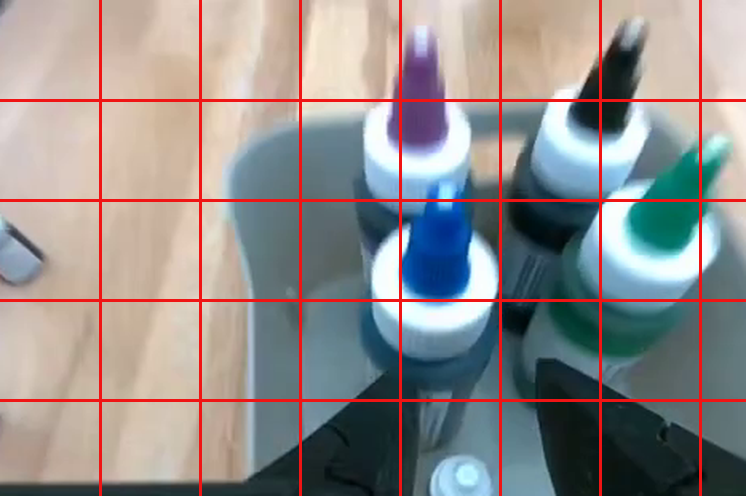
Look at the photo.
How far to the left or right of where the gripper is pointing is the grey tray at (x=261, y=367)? I'd say 5.9cm to the left.
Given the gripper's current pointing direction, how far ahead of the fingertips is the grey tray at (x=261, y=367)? 3.6cm ahead.
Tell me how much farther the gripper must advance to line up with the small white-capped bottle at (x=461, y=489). 2.6cm ahead.
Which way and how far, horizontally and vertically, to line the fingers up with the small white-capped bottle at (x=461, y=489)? 0.1cm to the left and 5.3cm down, then it's aligned.
